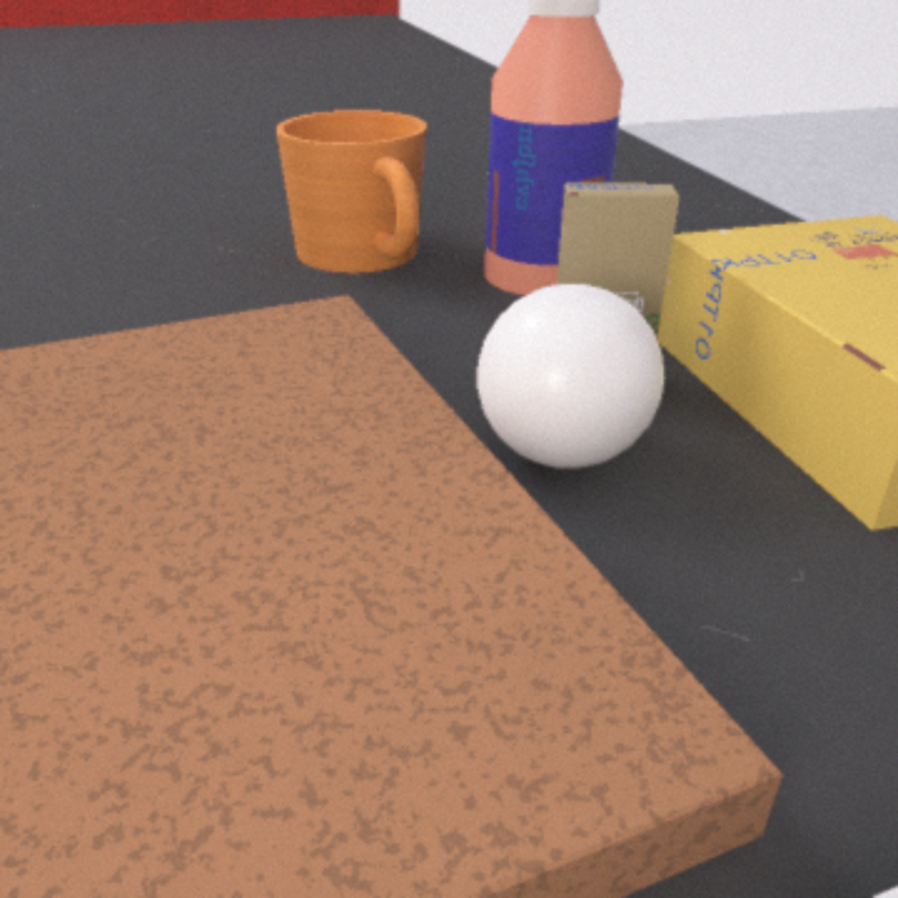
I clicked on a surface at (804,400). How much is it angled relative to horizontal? 90°
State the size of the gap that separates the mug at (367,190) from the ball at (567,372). 11.7 centimeters
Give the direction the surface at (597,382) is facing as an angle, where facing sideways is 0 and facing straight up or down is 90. 24°
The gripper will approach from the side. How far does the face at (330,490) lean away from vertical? 90°
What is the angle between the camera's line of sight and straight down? 58°
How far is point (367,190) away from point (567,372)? 19.7 centimeters
